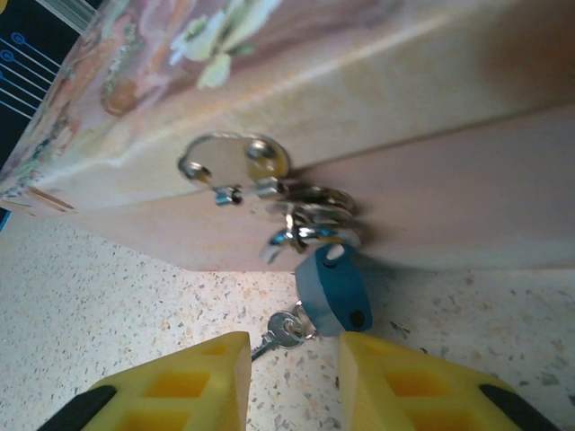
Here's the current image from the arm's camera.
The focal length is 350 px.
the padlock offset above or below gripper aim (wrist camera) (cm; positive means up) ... 1.4
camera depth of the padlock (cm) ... 9.2
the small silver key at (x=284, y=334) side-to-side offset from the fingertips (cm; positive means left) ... 0.3
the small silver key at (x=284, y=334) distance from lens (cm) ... 12.8
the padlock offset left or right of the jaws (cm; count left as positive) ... -1.0
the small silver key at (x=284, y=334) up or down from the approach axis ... down
